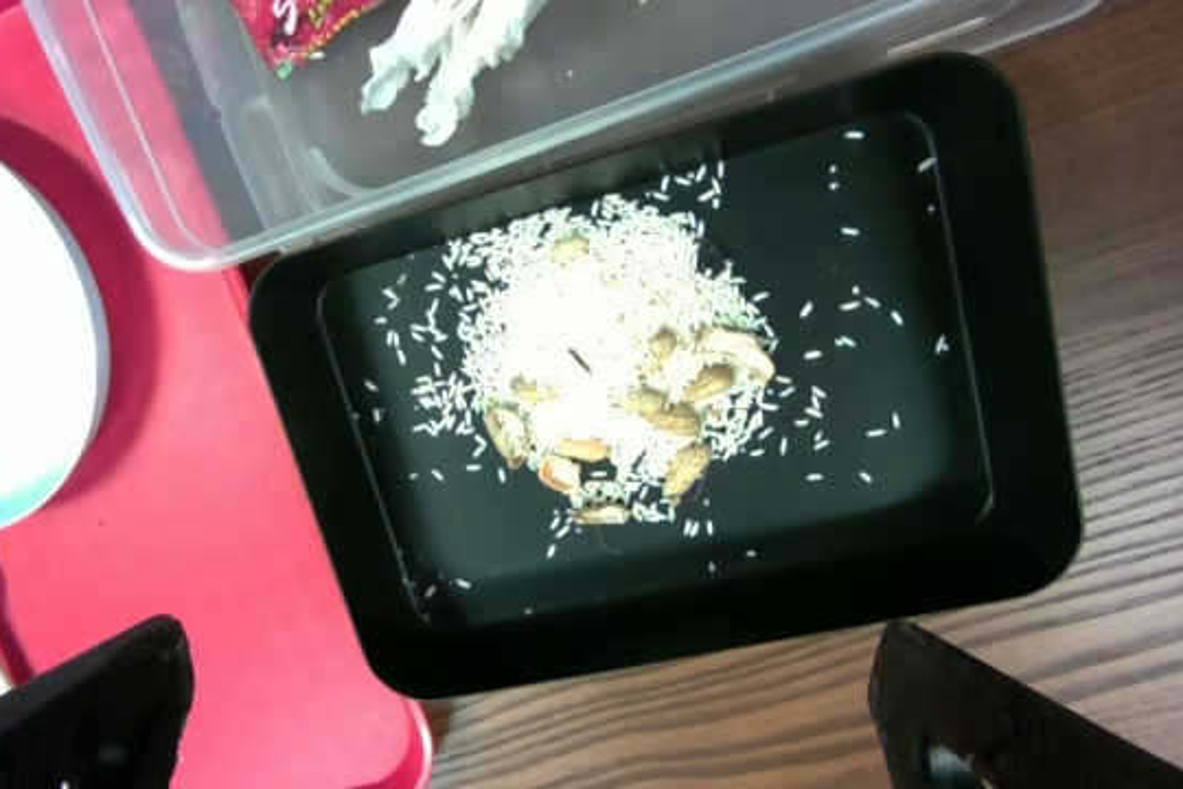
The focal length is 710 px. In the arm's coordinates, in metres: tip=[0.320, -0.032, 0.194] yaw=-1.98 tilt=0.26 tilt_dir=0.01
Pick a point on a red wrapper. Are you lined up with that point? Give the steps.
Red wrapper: pixel (290, 31)
Spot straight below the gripper: (585, 390)
Error right in the image ≈ -0.113 m
Error up in the image ≈ 0.134 m
Image right, in the arm's axes = (cos(yaw), sin(yaw)) = (cos(-1.98), sin(-1.98)) = (-0.398, -0.917)
Image up, in the arm's axes = (-sin(yaw), cos(yaw)) = (0.917, -0.398)
Move = error right × image right + error up × image up = -0.113 × (-0.398, -0.917) + 0.134 × (0.917, -0.398) = (0.168, 0.050) m
Target = tip + move = (0.320, -0.032) + (0.168, 0.050) = (0.488, 0.018) m
Length of the move = √(0.168² + 0.050²) = 0.175 m
Lined up (within 0.02 m)? 0.175 ≥ 0.02, so no
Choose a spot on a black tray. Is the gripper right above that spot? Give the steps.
Black tray: pixel (840, 551)
Spot straight below the gripper: (585, 390)
Error right in the image ≈ 0.105 m
Error up in the image ≈ -0.064 m
Image right, in the arm's axes = (cos(yaw), sin(yaw)) = (cos(-1.98), sin(-1.98)) = (-0.398, -0.917)
Image up, in the arm's axes = (-sin(yaw), cos(yaw)) = (0.917, -0.398)
Move = error right × image right + error up × image up = 0.105 × (-0.398, -0.917) + (-0.064) × (0.917, -0.398) = (-0.100, -0.071) m
Target = tip + move = (0.320, -0.032) + (-0.100, -0.071) = (0.220, -0.103) m
Length of the move = √((-0.100)² + (-0.071)²) = 0.123 m
Lined up (within 0.02 m)? 0.123 ≥ 0.02, so no
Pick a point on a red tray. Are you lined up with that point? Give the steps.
Red tray: pixel (174, 533)
Spot straight below the gripper: (585, 390)
Error right in the image ≈ -0.191 m
Error up in the image ≈ -0.076 m
Image right, in the arm's axes = (cos(yaw), sin(yaw)) = (cos(-1.98), sin(-1.98)) = (-0.398, -0.917)
Image up, in the arm's axes = (-sin(yaw), cos(yaw)) = (0.917, -0.398)
Move = error right × image right + error up × image up = -0.191 × (-0.398, -0.917) + (-0.076) × (0.917, -0.398) = (0.006, 0.205) m
Target = tip + move = (0.320, -0.032) + (0.006, 0.205) = (0.326, 0.173) m
Length of the move = √(0.006² + 0.205²) = 0.205 m
Lined up (within 0.02 m)? 0.205 ≥ 0.02, so no
